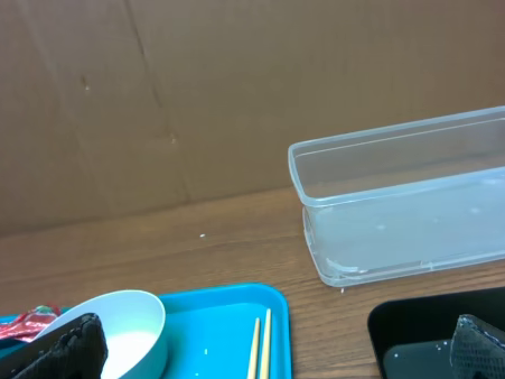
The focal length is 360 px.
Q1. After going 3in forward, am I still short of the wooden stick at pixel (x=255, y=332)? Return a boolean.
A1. True

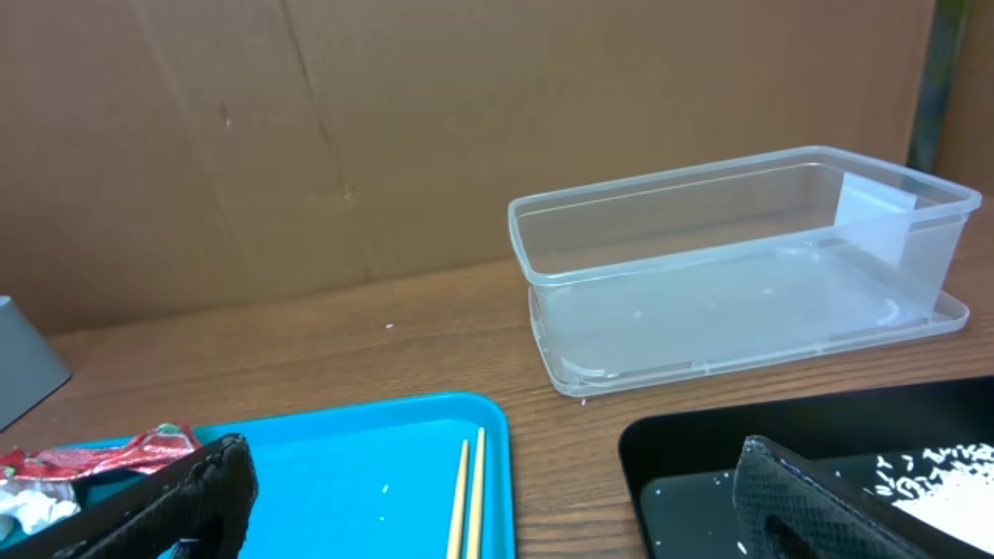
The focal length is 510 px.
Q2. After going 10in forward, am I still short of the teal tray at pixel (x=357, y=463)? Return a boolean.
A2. False

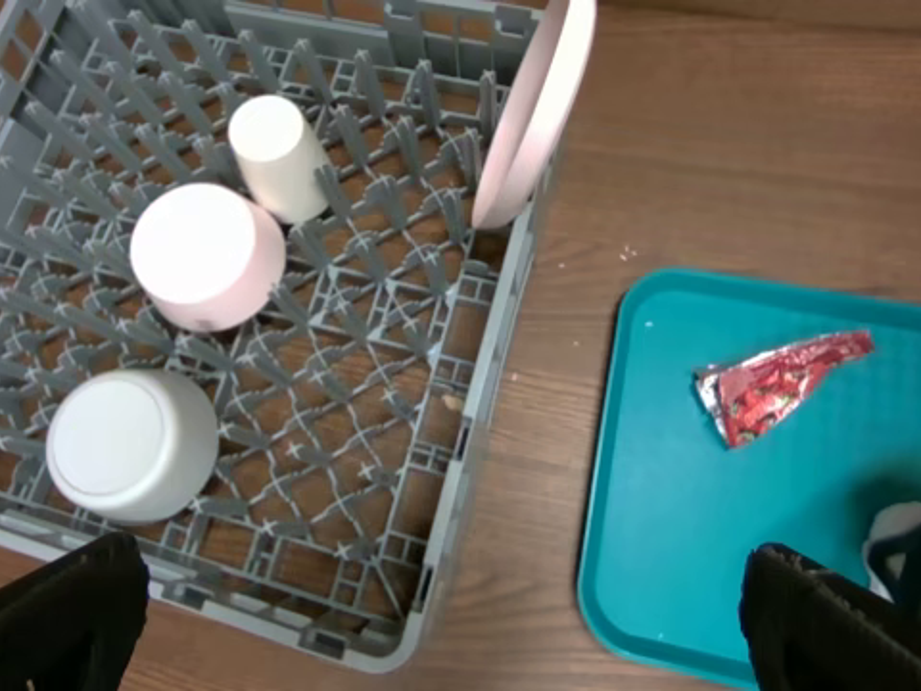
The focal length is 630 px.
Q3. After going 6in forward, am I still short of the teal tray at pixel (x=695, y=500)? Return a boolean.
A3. True

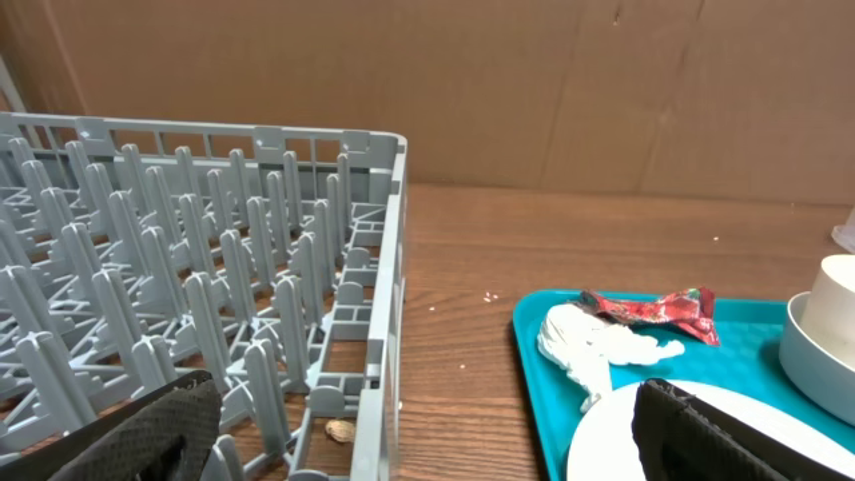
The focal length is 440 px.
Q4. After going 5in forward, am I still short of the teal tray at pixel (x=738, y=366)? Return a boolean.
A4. True

